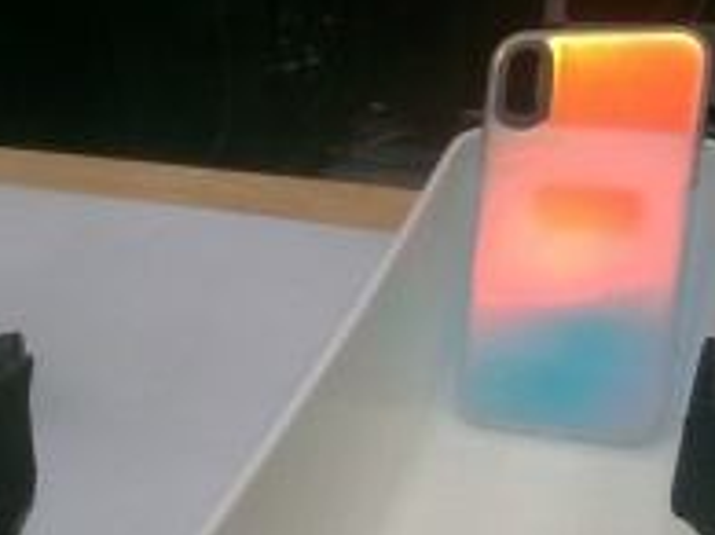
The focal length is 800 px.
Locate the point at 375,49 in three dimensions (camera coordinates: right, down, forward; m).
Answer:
(0.042, -0.579, 2.203)

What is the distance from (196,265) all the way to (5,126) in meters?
1.325

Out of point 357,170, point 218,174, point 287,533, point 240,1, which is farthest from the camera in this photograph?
point 357,170

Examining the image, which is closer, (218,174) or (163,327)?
(163,327)

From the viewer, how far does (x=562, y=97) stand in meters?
0.300

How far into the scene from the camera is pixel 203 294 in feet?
1.327

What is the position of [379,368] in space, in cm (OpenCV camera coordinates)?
(0.6, 3.0, 23.4)

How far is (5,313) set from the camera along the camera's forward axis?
398 millimetres

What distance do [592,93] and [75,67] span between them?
1477 millimetres

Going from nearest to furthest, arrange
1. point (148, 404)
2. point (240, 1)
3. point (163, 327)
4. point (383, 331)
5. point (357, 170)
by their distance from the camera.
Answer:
1. point (383, 331)
2. point (148, 404)
3. point (163, 327)
4. point (240, 1)
5. point (357, 170)

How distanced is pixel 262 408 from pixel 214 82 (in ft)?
4.387

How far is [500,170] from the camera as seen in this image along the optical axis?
306mm

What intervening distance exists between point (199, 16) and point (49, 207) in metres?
1.084

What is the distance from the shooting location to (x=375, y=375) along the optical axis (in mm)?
232

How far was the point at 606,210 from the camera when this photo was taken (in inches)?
11.67

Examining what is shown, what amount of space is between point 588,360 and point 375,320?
0.107 metres

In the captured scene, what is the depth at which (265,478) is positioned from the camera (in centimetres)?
16.8

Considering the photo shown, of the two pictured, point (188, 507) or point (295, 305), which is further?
point (295, 305)

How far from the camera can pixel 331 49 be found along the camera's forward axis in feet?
6.888

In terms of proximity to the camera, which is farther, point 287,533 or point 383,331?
point 383,331

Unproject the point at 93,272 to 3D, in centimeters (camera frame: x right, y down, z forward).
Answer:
(-14.6, 0.3, 43.0)

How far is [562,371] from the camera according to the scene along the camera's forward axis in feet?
0.980

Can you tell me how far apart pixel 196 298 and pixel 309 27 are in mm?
1794
